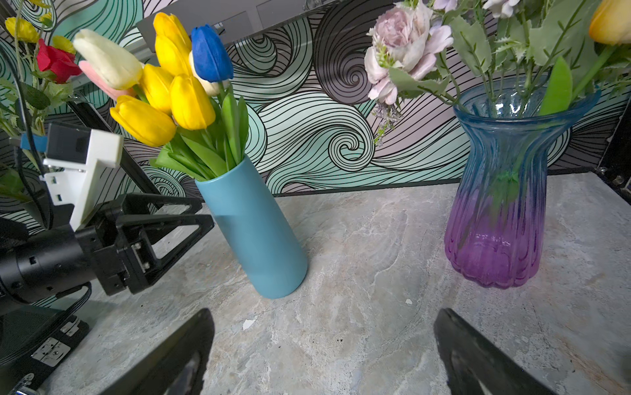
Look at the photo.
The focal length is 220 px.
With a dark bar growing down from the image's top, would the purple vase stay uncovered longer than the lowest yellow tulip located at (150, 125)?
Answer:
yes
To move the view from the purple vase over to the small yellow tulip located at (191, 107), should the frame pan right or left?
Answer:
left
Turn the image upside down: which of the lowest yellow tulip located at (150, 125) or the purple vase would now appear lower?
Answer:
the lowest yellow tulip
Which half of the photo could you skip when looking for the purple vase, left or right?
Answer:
left
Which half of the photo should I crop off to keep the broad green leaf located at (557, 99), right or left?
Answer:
left
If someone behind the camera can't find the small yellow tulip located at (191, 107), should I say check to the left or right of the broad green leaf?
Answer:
left
